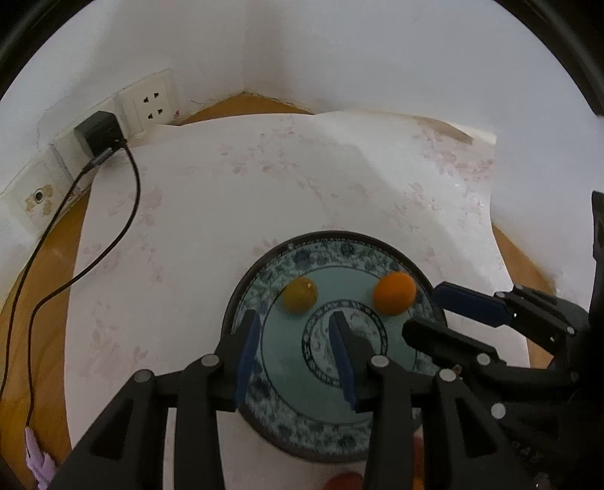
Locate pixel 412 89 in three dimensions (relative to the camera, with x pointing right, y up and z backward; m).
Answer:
(0.157, 0.220, -0.212)

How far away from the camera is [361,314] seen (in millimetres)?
170

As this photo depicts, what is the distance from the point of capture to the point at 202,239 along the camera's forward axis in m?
0.19

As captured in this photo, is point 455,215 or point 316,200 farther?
point 455,215

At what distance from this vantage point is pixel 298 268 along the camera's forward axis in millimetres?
178

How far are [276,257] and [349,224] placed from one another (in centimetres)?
8.7

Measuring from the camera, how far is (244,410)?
0.12 metres

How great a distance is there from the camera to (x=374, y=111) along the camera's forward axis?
24.8 cm

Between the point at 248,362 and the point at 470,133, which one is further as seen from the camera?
the point at 470,133

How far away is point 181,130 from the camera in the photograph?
248 millimetres

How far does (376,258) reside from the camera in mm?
188

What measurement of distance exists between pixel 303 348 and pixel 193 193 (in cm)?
17.3

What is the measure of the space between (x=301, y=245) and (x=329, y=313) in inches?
2.21

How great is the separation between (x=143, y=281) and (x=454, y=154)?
38.9cm

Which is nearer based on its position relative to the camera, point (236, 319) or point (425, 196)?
point (236, 319)

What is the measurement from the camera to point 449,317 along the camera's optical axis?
180mm

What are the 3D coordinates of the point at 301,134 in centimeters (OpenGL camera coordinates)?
(1.1, 15.9, -27.0)

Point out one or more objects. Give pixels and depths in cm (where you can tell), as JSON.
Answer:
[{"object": "wooden table", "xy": [48, 241]}, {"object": "blue-and-white patterned plate", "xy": [340, 234], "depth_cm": 18.6}, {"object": "cable", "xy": [127, 227]}, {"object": "wall sockets", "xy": [151, 105], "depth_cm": 21.3}, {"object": "black charger", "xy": [98, 130]}, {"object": "small yellow fruit", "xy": [299, 295], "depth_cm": 15.1}]
